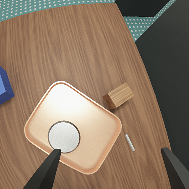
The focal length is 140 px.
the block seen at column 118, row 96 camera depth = 35.3cm.
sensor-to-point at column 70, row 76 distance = 39.3cm.
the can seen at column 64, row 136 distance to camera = 32.3cm.
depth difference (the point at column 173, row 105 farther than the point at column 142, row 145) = 39.9cm.
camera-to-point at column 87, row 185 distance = 34.3cm.
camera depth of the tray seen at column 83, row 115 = 37.7cm.
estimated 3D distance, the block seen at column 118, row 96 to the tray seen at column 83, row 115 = 11.3cm.
